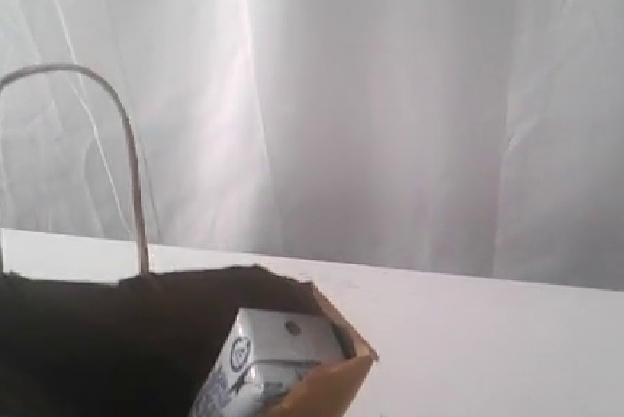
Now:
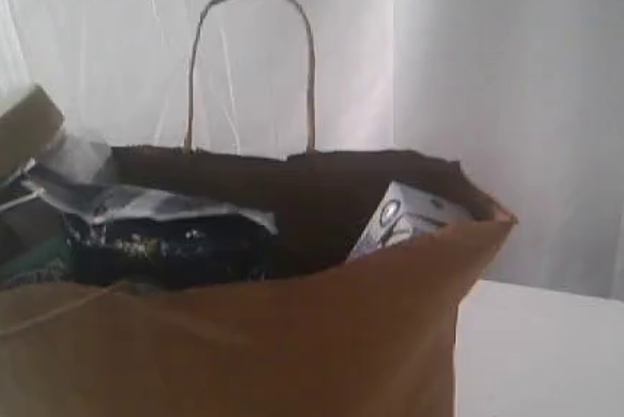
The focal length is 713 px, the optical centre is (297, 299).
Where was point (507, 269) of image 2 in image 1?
[390, 248]
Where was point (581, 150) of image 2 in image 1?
[455, 125]
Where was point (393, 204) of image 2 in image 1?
[243, 342]
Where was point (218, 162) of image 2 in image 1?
[39, 289]
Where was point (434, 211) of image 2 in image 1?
[290, 343]
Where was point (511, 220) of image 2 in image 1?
[371, 354]
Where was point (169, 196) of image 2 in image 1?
out of view
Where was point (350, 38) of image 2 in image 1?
[202, 12]
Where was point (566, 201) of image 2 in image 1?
[444, 175]
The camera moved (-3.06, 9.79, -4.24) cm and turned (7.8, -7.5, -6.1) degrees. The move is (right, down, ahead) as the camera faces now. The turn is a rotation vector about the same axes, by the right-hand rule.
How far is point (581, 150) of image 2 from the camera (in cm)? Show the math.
Same point in image 1: (455, 125)
Lens distortion: small
Corrected for the turn = (455, 125) rotated by (-7.8, 7.5, 6.1) degrees = (565, 243)
Shift in y = 243 - 150 = 93 px
Pixels from centre = 243 - 299 = -56 px
Depth = (focal length · move down - pixels from centre · move ahead) / shift = (713 · 9.79 - (-56) · (-4.24)) / 93 = (6980.27 - 237.44) / 93 = 6742.83 / 93 = 72.5 cm
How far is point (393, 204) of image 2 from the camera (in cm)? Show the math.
Same point in image 1: (243, 342)
Lens distortion: small
Corrected for the turn = (243, 342) rotated by (-7.8, 7.5, 6.1) degrees = (327, 440)
Shift in y = 440 - 204 = 236 px
Pixels from centre = 440 - 299 = 141 px
Depth = (focal length · move down - pixels from centre · move ahead) / shift = (713 · 9.79 - 141 · (-4.24)) / 236 = (6980.27 - (-597.84)) / 236 = 7578.11 / 236 = 32.1 cm
